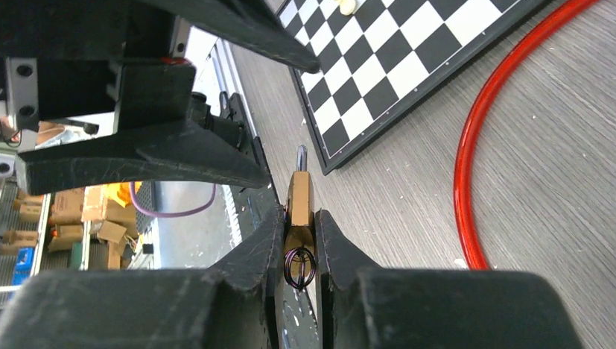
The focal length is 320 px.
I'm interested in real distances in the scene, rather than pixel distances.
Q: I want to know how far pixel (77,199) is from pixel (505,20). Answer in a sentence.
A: The distance of pixel (77,199) from pixel (505,20) is about 432cm.
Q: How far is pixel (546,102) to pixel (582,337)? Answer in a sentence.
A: The 3D distance between pixel (546,102) and pixel (582,337) comes to 17cm.
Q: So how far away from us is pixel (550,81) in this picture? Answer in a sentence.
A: The distance between the lens and pixel (550,81) is 25cm.
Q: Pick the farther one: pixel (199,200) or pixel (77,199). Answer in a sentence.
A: Of pixel (199,200) and pixel (77,199), the more distant from the viewpoint is pixel (77,199).
